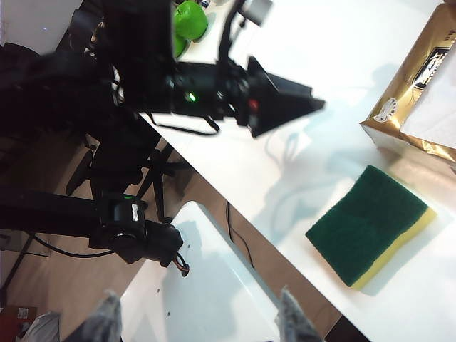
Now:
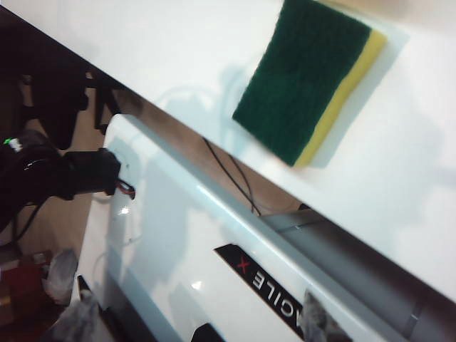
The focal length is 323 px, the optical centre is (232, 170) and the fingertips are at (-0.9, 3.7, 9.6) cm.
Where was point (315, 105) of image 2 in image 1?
[377, 245]
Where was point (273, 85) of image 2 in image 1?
[345, 221]
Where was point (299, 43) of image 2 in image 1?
[372, 199]
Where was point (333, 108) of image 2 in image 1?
[390, 252]
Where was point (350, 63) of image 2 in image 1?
[408, 224]
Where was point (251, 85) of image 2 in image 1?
[326, 216]
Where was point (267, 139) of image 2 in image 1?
[332, 259]
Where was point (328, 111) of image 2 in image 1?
[386, 253]
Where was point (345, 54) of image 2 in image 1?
[406, 217]
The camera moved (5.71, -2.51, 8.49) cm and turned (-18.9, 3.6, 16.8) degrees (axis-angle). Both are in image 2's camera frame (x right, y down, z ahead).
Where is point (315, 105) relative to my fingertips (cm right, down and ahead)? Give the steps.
Same point in image 1: (377, 245)
Lens distortion: small
Without the rotation = (377, 245) rotated by (18.9, -3.6, -16.8) degrees = (353, 97)
Shift in x = 353 − 315 = 38 px
Pixels from centre = 353 − 232 = 121 px
Depth = (focal length × move right − pixels from centre × move ahead) ÷ shift = (323 × 5.71 − 121 × 8.49) ÷ 38 = (1844.33 − 1027.29) ÷ 38 = 817.04 ÷ 38 = 21.5 cm
Right of the camera = (x − centre x) × depth ÷ focal length = (315 − 232) × 21.5 ÷ 323 = 5.5 cm
Down from the camera = (y − centre y) × depth ÷ focal length = (105 − 170) × 21.5 ÷ 323 = -4.3 cm
From the fingertips = (right, down, depth) − fingertips = (5.5, -4.3, 21.5) − (-0.9, 3.7, 9.6) = (6.4, -8.0, 11.9) cm
Would closing now pinch that exact spot? no
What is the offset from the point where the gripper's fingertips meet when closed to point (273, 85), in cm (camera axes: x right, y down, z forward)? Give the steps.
Same point in image 1: (345, 221)
Lens distortion: small
Without the rotation = (345, 221) rotated by (18.9, -3.6, -16.8) degrees = (319, 83)
Shift in x = 319 − 273 = 46 px
Pixels from centre = 319 − 232 = 87 px
Depth = (focal length × move right − pixels from centre × move ahead) ÷ shift = (323 × 5.71 − 87 × 8.49) ÷ 46 = (1844.33 − 738.63) ÷ 46 = 1105.7 ÷ 46 = 24.0 cm
Right of the camera = (x − centre x) × depth ÷ focal length = (273 − 232) × 24.0 ÷ 323 = 3.0 cm
Down from the camera = (y − centre y) × depth ÷ focal length = (85 − 170) × 24.0 ÷ 323 = -6.3 cm
From the fingertips = (right, down, depth) − fingertips = (3.0, -6.3, 24.0) − (-0.9, 3.7, 9.6) = (3.9, -10.0, 14.4) cm
Would closing now pinch that exact spot? no
